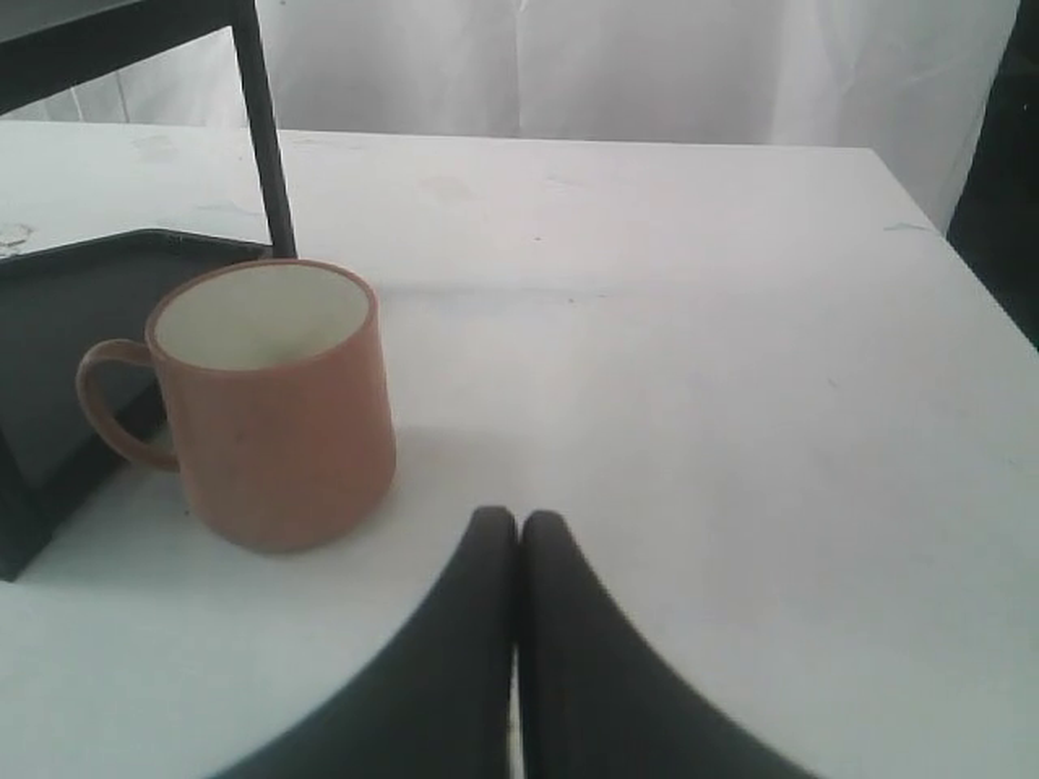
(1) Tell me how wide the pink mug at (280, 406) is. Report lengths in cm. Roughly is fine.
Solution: approximately 11cm
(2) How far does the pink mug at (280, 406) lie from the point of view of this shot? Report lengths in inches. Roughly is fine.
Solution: approximately 11in
